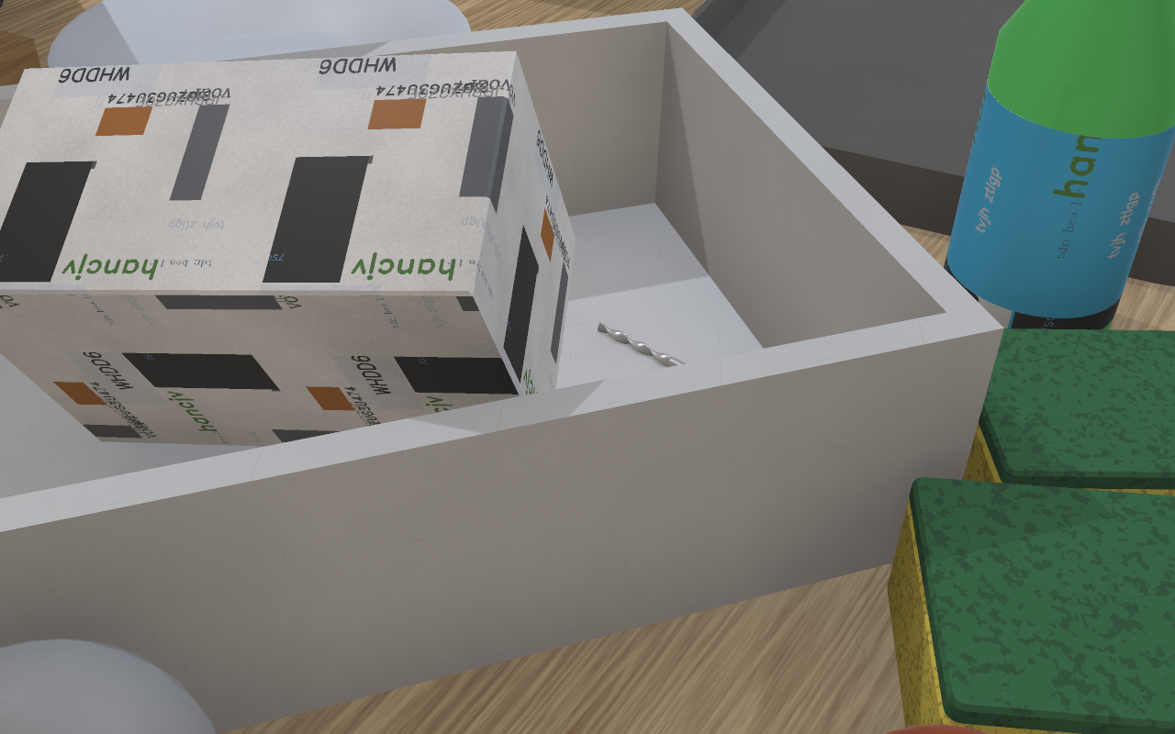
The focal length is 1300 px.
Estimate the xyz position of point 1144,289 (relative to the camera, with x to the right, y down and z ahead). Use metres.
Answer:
(0.196, -0.027, 0.458)

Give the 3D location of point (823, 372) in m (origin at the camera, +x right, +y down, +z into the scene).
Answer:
(0.054, 0.001, 0.296)

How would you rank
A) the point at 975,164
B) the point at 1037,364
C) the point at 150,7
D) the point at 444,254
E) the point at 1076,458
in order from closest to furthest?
the point at 444,254
the point at 1076,458
the point at 1037,364
the point at 975,164
the point at 150,7

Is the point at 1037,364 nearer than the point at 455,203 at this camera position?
No

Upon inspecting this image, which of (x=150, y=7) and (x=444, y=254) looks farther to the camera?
(x=150, y=7)

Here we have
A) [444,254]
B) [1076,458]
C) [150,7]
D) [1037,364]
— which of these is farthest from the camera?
[150,7]

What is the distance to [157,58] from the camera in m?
0.573

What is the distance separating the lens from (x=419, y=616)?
0.983ft

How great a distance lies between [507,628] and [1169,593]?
0.152 m

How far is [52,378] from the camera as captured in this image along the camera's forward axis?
0.331 metres

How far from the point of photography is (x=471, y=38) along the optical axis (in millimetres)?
431

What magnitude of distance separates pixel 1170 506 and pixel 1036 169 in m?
0.112

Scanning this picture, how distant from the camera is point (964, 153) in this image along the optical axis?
0.527 metres

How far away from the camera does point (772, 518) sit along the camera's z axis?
0.321m

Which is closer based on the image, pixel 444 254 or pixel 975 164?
pixel 444 254

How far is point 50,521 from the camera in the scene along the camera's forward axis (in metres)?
0.249

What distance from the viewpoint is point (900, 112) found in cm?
55.5

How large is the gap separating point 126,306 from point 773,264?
0.640 feet

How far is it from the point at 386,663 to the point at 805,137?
19.3 cm

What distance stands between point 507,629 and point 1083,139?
0.210m

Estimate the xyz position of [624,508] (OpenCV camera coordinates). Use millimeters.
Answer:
(9, 33, 301)

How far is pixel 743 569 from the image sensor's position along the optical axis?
1.081 feet

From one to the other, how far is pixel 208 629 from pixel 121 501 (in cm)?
4.1
